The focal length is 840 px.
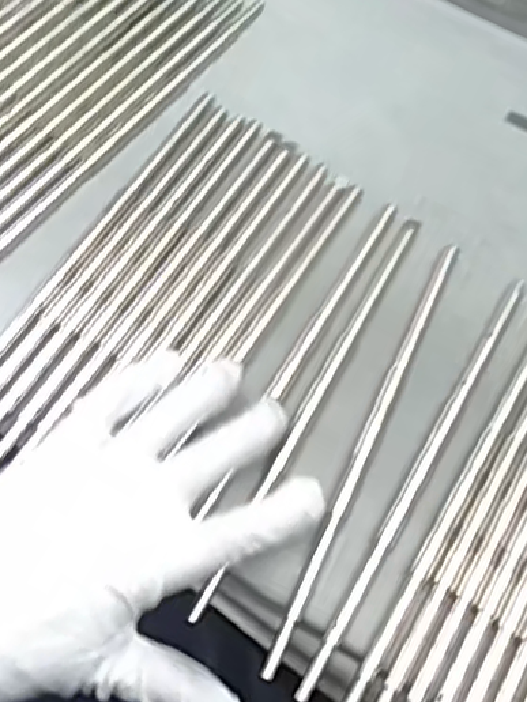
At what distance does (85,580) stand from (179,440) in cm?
6.8

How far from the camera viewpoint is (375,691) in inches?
13.36

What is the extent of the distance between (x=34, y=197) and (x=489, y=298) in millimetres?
227

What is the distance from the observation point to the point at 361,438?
378mm

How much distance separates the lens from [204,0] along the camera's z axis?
462mm

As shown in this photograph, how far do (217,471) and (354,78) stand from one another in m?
0.232

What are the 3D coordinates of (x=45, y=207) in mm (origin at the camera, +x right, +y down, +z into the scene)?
(-107, -71, 413)

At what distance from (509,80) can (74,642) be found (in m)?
0.355

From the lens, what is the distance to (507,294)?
0.406m

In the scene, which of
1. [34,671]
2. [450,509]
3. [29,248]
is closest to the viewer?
[34,671]

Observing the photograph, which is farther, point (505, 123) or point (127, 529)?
point (505, 123)

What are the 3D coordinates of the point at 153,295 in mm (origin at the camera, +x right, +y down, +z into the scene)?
(-52, -26, 396)

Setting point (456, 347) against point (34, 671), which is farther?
point (456, 347)

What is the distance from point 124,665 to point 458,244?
0.799 feet

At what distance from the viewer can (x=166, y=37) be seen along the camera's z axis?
0.451m

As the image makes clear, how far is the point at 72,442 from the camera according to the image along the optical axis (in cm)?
34.2

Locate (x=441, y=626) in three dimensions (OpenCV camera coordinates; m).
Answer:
(0.072, 0.111, 0.349)

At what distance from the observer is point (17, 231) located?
1.340 ft

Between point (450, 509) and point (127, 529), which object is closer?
point (127, 529)

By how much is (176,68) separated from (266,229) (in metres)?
0.107

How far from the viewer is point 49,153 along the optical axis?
1.380 ft

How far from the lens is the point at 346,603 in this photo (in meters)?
0.352

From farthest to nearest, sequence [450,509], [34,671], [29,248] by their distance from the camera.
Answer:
1. [29,248]
2. [450,509]
3. [34,671]
